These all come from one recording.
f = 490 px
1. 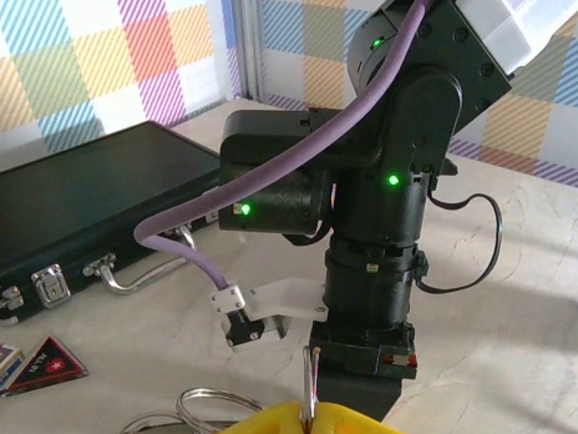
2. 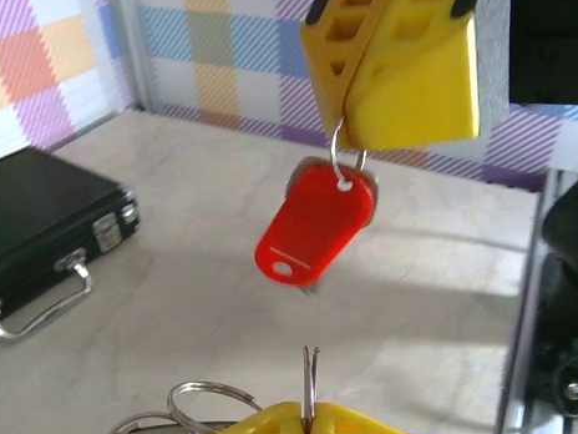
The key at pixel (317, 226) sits 13.2 centimetres from the camera.
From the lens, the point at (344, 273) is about 53.2 centimetres away.
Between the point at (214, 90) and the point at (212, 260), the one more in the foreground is the point at (212, 260).
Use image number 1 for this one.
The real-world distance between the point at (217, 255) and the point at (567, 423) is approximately 36.8 centimetres.
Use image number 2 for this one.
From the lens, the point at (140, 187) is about 69.1 centimetres away.
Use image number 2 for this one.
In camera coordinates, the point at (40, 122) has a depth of 80.2 centimetres.
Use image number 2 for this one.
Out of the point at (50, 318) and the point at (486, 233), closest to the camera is the point at (50, 318).
